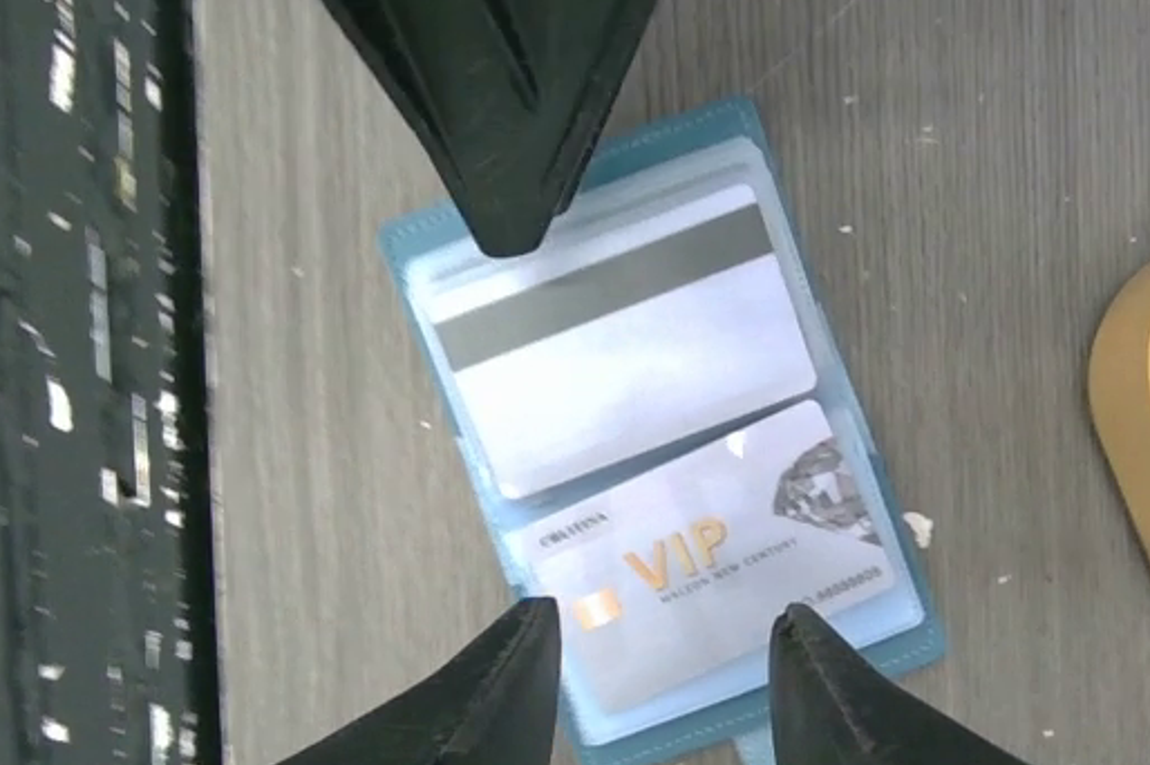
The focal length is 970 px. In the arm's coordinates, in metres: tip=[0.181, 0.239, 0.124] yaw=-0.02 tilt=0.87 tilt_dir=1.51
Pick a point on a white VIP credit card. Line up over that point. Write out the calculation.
White VIP credit card: at (672, 562)
Spot straight below the gripper: (647, 576)
Error right in the picture ≈ 0.006 m
Error up in the picture ≈ 0.003 m
Picture right, in the arm's axes = (cos(yaw), sin(yaw)) = (cos(-0.02), sin(-0.02)) = (1.000, -0.020)
Picture up, in the arm's axes = (-sin(yaw), cos(yaw)) = (0.020, 1.000)
Move = error right · picture right + error up · picture up = 0.006 · (1.000, -0.020) + 0.003 · (0.020, 1.000) = (0.006, 0.003) m
Goal = tip + move = (0.181, 0.239) + (0.006, 0.003) = (0.187, 0.242) m
Length of the move = √(0.006² + 0.003²) = 0.007 m
Already lined up (within 0.02 m)? 0.007 < 0.02, so yes
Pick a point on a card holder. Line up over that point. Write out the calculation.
Card holder: at (652, 405)
Spot straight below the gripper: (647, 576)
Error right in the picture ≈ 0.001 m
Error up in the picture ≈ 0.043 m
Picture right, in the arm's axes = (cos(yaw), sin(yaw)) = (cos(-0.02), sin(-0.02)) = (1.000, -0.020)
Picture up, in the arm's axes = (-sin(yaw), cos(yaw)) = (0.020, 1.000)
Move = error right · picture right + error up · picture up = 0.001 · (1.000, -0.020) + 0.043 · (0.020, 1.000) = (0.002, 0.043) m
Goal = tip + move = (0.181, 0.239) + (0.002, 0.043) = (0.183, 0.282) m
Length of the move = √(0.002² + 0.043²) = 0.043 m
Already lined up (within 0.02 m)? 0.043 ≥ 0.02, so no
